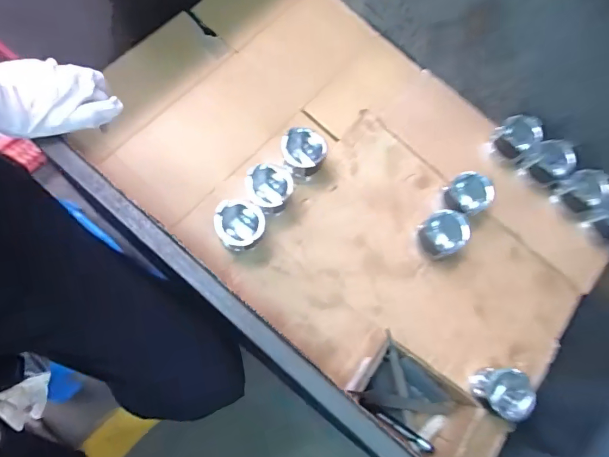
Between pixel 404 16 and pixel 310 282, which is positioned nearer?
pixel 310 282

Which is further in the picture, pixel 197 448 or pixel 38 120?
pixel 197 448

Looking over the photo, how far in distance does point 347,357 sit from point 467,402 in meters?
0.210

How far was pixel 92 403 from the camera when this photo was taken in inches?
37.99

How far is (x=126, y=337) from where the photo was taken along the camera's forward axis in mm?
514

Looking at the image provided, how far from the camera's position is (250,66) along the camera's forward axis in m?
0.892

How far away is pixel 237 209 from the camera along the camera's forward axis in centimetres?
74.9

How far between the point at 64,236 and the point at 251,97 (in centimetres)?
50.9

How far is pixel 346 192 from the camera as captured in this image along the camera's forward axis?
32.62 inches

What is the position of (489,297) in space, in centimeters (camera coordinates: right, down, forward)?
(36.3, 13.6, 81.7)

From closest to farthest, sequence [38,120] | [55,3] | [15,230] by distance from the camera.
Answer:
[38,120], [15,230], [55,3]

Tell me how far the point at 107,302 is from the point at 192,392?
0.154 metres

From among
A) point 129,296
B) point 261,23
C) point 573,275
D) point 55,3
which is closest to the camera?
point 129,296

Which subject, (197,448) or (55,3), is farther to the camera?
(197,448)

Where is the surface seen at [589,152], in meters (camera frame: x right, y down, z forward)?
(0.553, -0.147, 0.807)

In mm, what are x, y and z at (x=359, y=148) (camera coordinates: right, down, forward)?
(114, -166, 866)

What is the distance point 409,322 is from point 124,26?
81.0 cm

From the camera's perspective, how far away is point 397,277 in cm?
80.7

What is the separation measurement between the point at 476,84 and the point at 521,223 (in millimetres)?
306

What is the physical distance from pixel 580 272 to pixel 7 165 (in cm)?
96.8

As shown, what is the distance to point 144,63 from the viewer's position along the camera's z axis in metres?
0.854

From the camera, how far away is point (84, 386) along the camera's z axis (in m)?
0.957

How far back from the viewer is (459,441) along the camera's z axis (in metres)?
0.655
